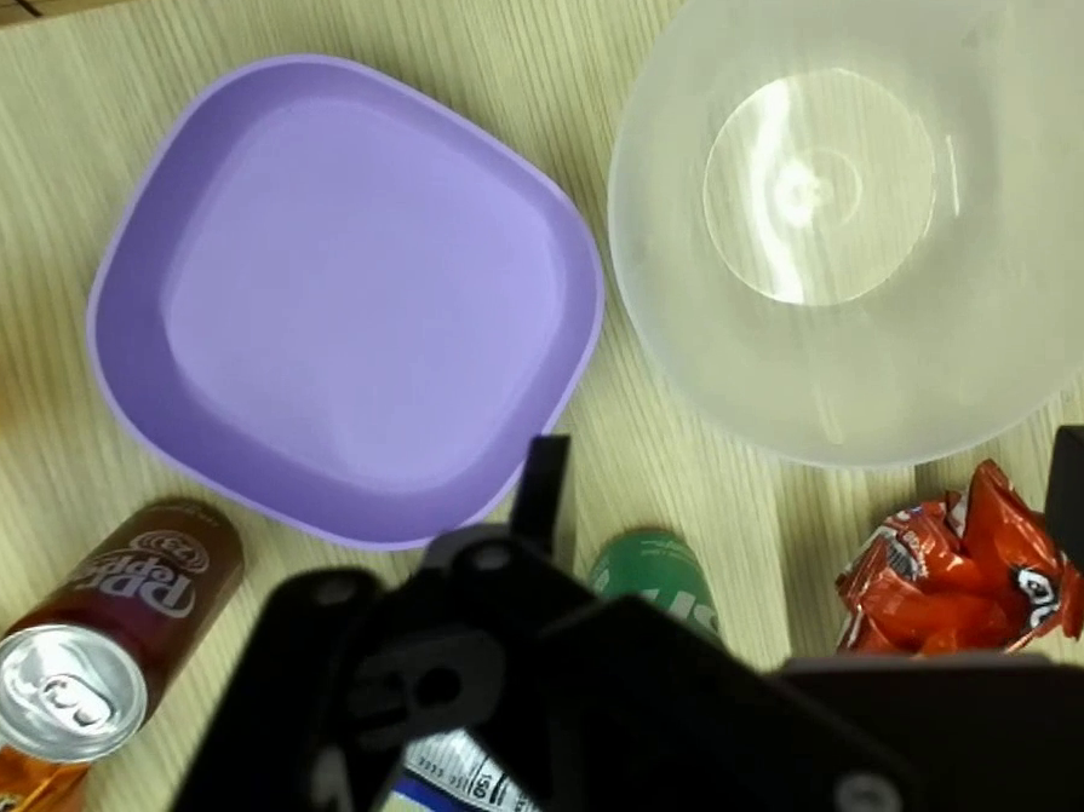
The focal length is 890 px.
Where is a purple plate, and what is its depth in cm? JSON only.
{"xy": [360, 292], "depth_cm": 38.1}
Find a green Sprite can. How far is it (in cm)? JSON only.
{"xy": [652, 571], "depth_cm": 38.0}
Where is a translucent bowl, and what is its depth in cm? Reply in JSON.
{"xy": [1037, 196], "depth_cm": 38.0}
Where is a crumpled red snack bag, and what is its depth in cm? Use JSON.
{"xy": [953, 571], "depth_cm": 40.5}
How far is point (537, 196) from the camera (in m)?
0.375
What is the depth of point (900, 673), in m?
0.097
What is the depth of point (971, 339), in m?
0.382
